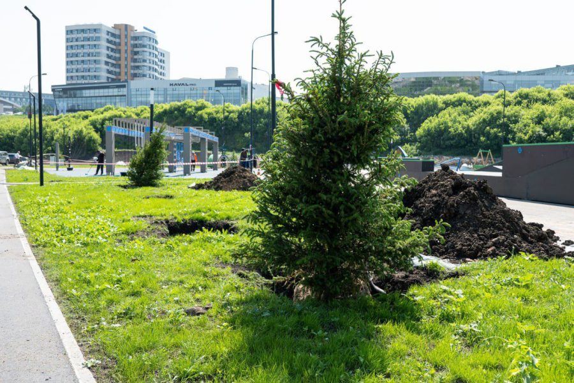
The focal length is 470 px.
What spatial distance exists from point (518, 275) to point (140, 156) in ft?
55.6

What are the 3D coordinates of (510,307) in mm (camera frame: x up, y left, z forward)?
(-1132, -2186, 4594)

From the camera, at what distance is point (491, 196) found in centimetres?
805

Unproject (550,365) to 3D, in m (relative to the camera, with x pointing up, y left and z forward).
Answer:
(-1.26, -1.90, 3.40)

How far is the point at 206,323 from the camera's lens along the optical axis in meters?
4.54

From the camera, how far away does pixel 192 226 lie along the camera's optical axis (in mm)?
10102

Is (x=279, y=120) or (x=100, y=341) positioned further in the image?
(x=279, y=120)

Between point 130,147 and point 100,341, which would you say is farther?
point 130,147

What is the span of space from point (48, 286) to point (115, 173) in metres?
32.6

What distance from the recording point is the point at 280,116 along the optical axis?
5.31m

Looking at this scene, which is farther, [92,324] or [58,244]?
[58,244]

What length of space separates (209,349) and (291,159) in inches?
83.9

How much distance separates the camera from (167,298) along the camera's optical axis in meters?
5.27

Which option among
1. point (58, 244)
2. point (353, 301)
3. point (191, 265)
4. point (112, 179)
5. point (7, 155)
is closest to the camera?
point (353, 301)

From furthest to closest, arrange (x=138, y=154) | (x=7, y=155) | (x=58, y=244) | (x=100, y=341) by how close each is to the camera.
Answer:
1. (x=7, y=155)
2. (x=138, y=154)
3. (x=58, y=244)
4. (x=100, y=341)

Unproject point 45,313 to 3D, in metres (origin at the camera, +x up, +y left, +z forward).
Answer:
(-1.34, 2.66, 5.17)

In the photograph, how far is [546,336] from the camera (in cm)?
391

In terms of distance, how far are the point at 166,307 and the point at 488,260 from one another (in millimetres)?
4330

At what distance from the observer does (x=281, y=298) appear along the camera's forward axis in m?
5.31

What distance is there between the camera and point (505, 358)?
3.57 m

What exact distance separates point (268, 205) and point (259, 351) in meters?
1.87

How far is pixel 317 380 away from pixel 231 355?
782 mm

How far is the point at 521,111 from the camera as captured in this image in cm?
7244
